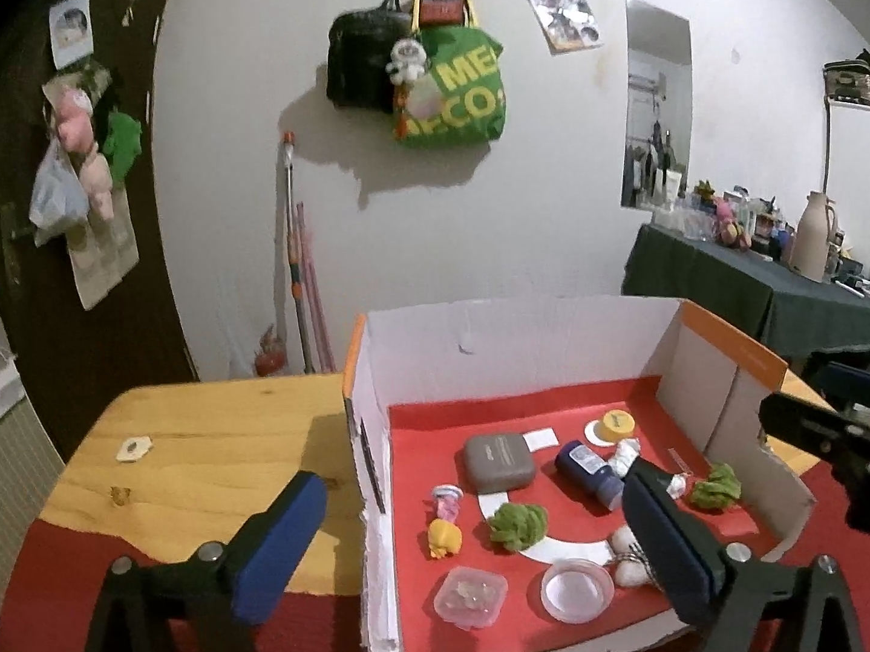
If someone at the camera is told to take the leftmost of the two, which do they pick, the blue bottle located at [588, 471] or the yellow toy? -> the yellow toy
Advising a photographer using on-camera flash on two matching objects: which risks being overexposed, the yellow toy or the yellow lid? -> the yellow toy
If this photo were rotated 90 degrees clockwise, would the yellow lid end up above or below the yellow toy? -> below
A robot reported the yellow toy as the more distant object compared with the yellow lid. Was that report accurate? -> no
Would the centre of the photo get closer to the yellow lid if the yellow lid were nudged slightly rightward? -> no
